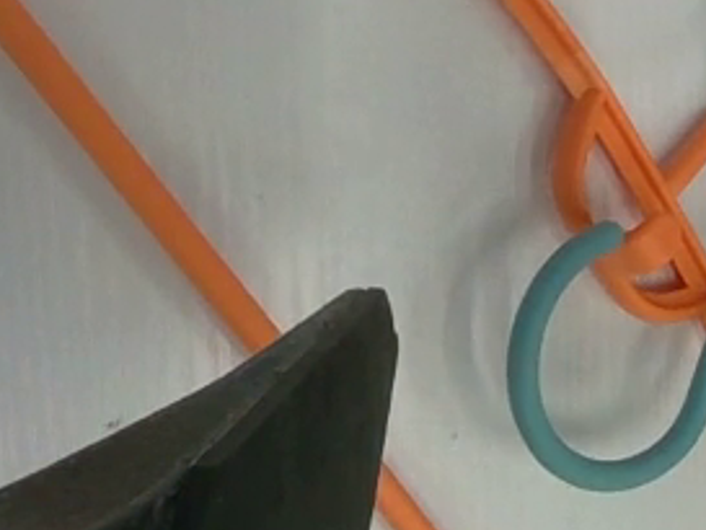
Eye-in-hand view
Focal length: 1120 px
Q1. What's the distance to the spot at pixel <368, 91> from the camera position?
A1. approx. 22.5 centimeters

Q2. What's the distance to the spot at pixel <107, 404> from the camera position?
A2. approx. 21.5 centimeters

Q3. What's the distance to the spot at pixel <433, 337> from the camera position?
A3. approx. 23.8 centimeters

Q4. What's the distance to the spot at pixel <334, 236> from the camera position?
A4. approx. 22.6 centimeters

Q5. What's the distance to the spot at pixel <515, 50> from the camera position?
A5. approx. 23.6 centimeters

Q6. What's the distance to the spot at pixel <642, 376> from the camera position?
A6. approx. 26.0 centimeters

Q7. Depth estimate for the spot at pixel <122, 479>, please.
A7. approx. 9.3 centimeters

Q8. How far is it from the spot at pixel <122, 479> over to the spot at pixel <642, 376>?
A8. approx. 18.7 centimeters

